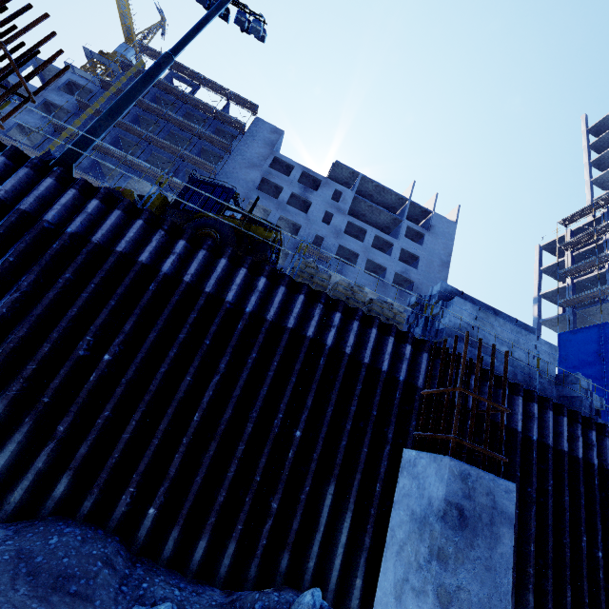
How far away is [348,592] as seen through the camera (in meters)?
5.65

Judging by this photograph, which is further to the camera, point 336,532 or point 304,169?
point 304,169

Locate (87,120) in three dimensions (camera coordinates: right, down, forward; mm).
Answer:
(-23988, -20314, 33594)

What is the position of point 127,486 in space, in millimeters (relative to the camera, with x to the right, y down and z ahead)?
(-3018, 3116, 5207)

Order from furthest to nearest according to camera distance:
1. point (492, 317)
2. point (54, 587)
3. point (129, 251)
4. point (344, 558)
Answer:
point (492, 317) > point (129, 251) > point (344, 558) > point (54, 587)

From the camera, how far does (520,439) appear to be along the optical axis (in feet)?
25.3

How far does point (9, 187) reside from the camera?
20.5 feet

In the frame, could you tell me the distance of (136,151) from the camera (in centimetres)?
3641

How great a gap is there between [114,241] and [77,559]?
558 centimetres

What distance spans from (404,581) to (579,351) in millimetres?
37576

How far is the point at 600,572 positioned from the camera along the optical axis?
714 cm

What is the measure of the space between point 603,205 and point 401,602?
161 feet

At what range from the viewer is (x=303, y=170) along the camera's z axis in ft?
131

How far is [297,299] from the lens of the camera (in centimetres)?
727

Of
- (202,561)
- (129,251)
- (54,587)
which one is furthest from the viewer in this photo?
(129,251)

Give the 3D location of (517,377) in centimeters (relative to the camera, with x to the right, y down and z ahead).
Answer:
(642, 220, 919)

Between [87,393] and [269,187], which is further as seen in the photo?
[269,187]

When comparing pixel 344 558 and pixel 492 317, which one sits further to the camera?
pixel 492 317

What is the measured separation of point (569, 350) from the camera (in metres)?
30.3

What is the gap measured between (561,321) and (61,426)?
151 feet

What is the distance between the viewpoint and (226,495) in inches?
220

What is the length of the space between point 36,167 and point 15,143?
3332 cm

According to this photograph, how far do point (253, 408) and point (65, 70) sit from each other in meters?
5.61
